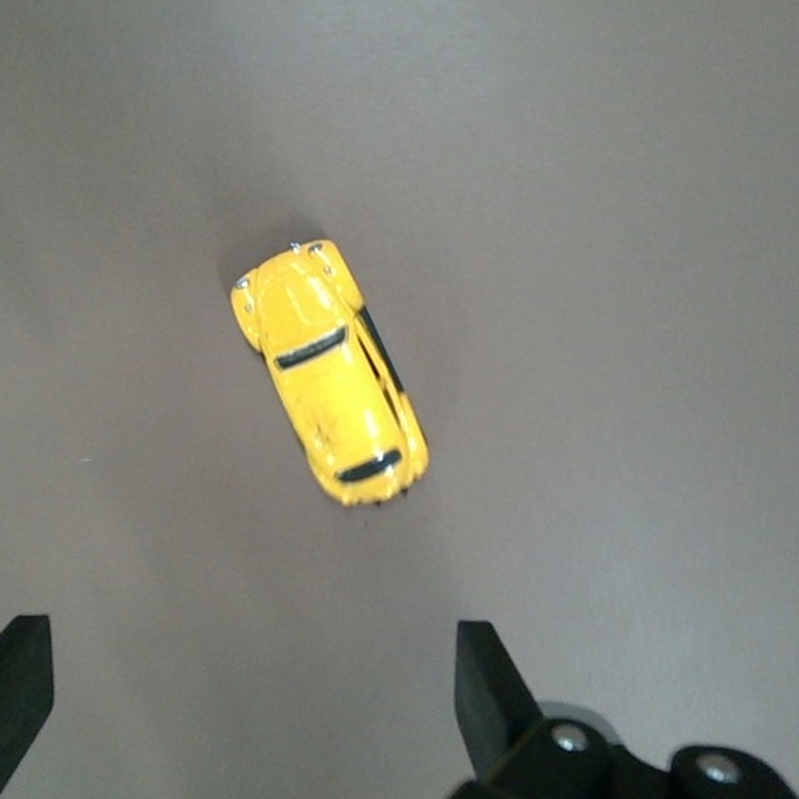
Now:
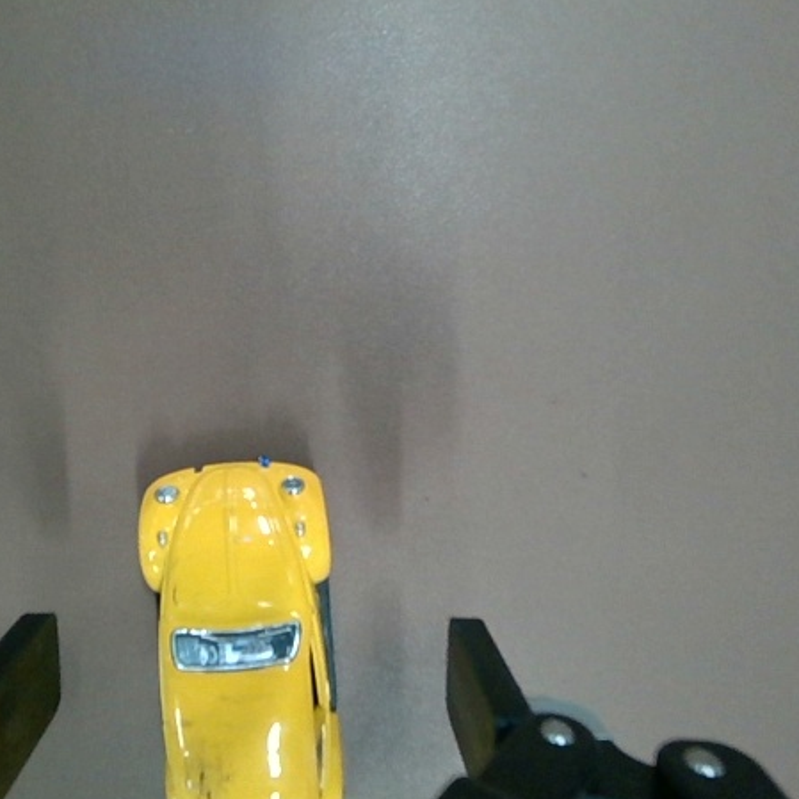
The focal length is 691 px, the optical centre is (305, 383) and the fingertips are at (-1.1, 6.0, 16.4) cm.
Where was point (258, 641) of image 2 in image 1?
[324, 342]
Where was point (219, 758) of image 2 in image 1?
[325, 413]
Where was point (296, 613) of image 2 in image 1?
[343, 320]
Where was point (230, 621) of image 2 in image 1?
[305, 339]
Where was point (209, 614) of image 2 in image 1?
[291, 340]
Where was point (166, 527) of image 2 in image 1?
[249, 301]
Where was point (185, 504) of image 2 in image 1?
[255, 284]
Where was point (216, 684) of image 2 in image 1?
[307, 370]
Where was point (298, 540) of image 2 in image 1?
[331, 281]
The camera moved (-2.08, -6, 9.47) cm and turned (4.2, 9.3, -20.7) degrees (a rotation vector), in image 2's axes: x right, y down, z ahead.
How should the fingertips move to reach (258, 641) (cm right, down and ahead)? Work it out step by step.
Same point in image 1: (324, 342)
Lens distortion: small
Corrected for the turn = (324, 342) rotated by (-4.2, -9.3, 20.7) degrees = (218, 381)
Parallax in y = 381 - 641 = -260 px
Pixels from centre = 381 - 383 = -2 px
Depth = (focal length * move down - pixels from centre * move ahead) / parallax = (691 * (-6) - (-2) * 9.47) / (-260) = (-4146 - (-18.94)) / (-260) = -4127.06 / (-260) = 15.9 cm
Right of the camera = (x - centre x) * depth / focal length = (258 - 305) * 15.9 / 691 = -1.1 cm
Down from the camera = (y - centre y) * depth / focal length = (641 - 383) * 15.9 / 691 = 5.9 cm
From the fingertips = (right, down, depth) - fingertips = (-1.1, 5.9, 15.9) - (-1.1, 6.0, 16.4) = (0.0, -0.1, -0.5) cm
Would the fingertips close on that exact spot? yes
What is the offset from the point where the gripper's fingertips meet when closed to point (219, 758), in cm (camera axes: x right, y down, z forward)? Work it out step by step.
Same point in image 1: (325, 413)
Lens distortion: small
Corrected for the turn = (325, 413) rotated by (-4.2, -9.3, 20.7) degrees = (193, 448)
Parallax in y = 448 - 758 = -310 px
Pixels from centre = 448 - 383 = 65 px
Depth = (focal length * move down - pixels from centre * move ahead) / parallax = (691 * (-6) - 65 * 9.47) / (-310) = (-4146 - 615.55) / (-310) = -4761.55 / (-310) = 15.4 cm
Right of the camera = (x - centre x) * depth / focal length = (219 - 305) * 15.4 / 691 = -1.9 cm
Down from the camera = (y - centre y) * depth / focal length = (758 - 383) * 15.4 / 691 = 8.4 cm
From the fingertips = (right, down, depth) - fingertips = (-1.9, 8.4, 15.4) - (-1.1, 6.0, 16.4) = (-0.8, 2.4, -1.0) cm
Would the fingertips close on that exact spot? no
